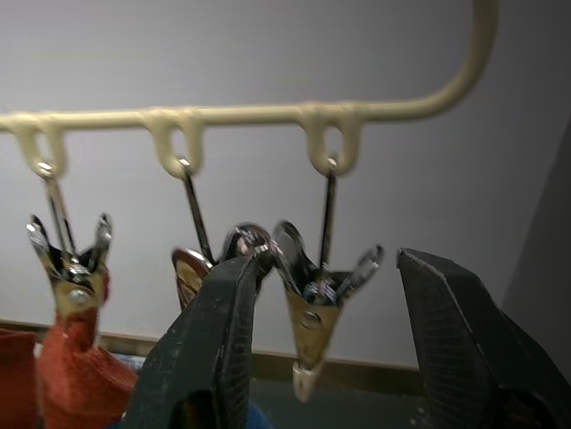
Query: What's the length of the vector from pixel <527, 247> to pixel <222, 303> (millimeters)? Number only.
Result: 857
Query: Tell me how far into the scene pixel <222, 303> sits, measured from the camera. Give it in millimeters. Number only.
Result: 76
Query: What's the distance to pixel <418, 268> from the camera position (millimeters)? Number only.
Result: 95
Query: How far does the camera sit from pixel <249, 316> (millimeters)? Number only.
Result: 91
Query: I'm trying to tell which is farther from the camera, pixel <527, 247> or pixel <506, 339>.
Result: pixel <527, 247>
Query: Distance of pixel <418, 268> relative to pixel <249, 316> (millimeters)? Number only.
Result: 41
